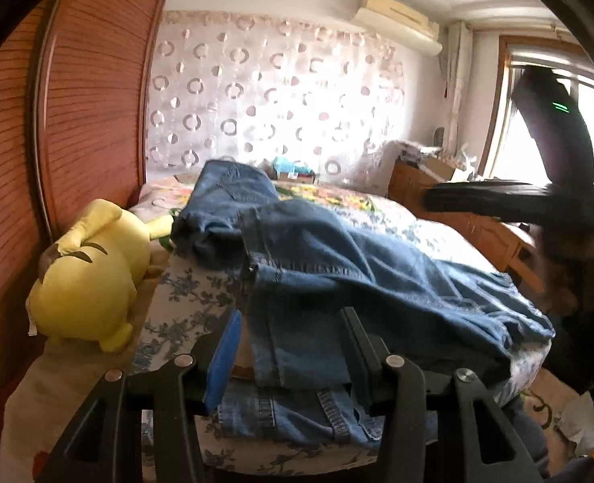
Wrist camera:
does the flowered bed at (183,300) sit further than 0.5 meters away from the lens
no

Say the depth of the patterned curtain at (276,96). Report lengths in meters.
About 1.754 meters from the camera.

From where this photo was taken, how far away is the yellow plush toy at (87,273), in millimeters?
The depth is 301 millimeters.

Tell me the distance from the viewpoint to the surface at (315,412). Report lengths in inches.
5.6 inches, roughly.

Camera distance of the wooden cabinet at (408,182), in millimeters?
Looks like 2077 millimeters.

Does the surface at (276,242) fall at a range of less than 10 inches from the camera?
yes

